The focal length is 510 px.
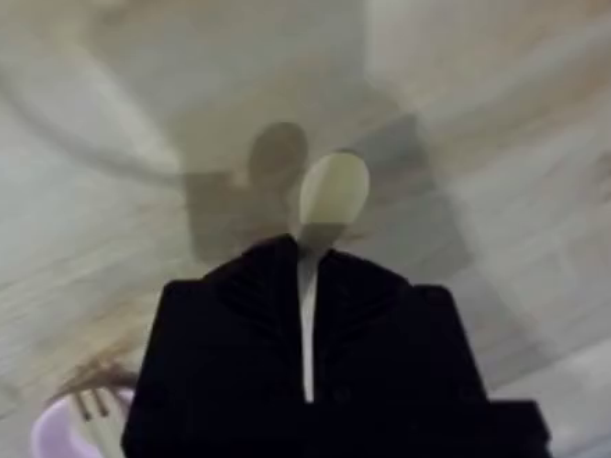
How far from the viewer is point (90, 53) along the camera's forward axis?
200 millimetres

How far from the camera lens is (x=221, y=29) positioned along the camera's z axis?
203 mm

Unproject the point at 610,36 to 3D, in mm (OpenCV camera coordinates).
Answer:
(137, -87, 228)

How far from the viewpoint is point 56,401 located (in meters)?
0.260

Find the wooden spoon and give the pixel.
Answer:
[332, 197]

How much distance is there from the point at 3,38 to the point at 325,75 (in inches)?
5.00

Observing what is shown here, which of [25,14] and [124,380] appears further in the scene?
[124,380]

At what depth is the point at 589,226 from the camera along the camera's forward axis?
0.273m

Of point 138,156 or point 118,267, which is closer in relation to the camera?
point 138,156

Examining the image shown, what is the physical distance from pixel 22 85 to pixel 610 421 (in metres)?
0.394

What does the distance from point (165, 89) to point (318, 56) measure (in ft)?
0.214

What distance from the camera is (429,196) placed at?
0.250 metres

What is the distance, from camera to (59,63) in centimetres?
20.0

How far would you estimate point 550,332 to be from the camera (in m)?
0.301

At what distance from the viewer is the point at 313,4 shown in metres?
0.204

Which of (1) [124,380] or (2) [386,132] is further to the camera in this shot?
(1) [124,380]

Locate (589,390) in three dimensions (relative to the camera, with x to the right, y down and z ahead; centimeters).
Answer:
(18.2, 10.4, 32.7)

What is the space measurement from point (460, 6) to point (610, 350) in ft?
0.762
